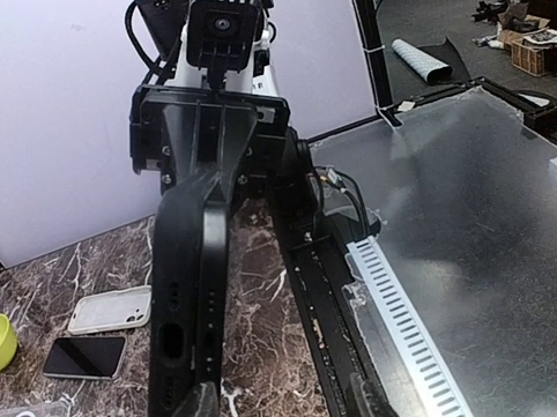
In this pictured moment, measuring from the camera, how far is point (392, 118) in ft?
2.56

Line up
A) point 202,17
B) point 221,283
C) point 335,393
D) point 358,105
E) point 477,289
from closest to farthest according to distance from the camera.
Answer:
point 221,283 < point 202,17 < point 335,393 < point 477,289 < point 358,105

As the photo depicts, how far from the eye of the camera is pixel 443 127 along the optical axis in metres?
0.71

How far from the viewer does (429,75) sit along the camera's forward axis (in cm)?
264.1

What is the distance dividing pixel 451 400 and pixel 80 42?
30.70 inches

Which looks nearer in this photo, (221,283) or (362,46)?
(221,283)

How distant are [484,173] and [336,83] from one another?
13.57 inches

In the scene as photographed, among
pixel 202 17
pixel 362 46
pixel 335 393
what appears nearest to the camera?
pixel 202 17

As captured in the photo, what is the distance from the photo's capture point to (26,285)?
69.6 cm

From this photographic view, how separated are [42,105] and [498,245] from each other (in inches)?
32.36

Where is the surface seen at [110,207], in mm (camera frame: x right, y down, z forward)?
(-373, 0, 827)

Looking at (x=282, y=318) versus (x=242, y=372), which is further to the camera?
(x=282, y=318)

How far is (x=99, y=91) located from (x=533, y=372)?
79.8cm

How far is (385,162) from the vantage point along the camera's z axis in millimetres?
675

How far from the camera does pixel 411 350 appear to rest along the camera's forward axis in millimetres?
387

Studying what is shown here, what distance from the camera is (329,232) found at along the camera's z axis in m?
0.57

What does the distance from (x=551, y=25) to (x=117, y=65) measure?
3.39 meters

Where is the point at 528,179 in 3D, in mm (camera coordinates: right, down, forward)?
(385, -40, 526)

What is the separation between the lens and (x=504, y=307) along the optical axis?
1.262 feet

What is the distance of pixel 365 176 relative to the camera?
0.66 meters

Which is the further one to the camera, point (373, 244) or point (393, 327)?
point (373, 244)

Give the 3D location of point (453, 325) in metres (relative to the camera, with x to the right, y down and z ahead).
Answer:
(0.191, 0.129, 0.394)

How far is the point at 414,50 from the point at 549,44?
3.859 ft
